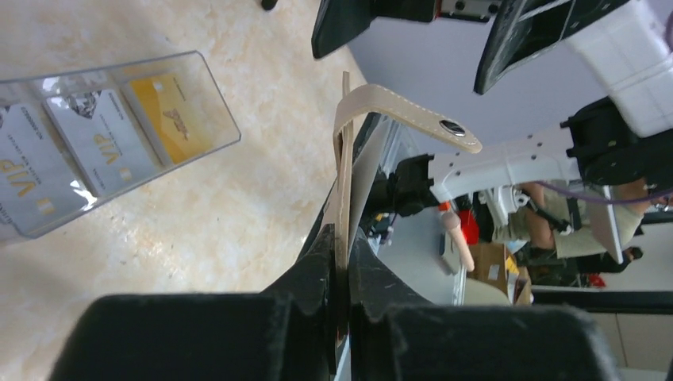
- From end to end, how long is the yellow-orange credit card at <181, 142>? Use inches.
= 3.4
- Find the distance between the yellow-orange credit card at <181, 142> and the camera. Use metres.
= 0.347
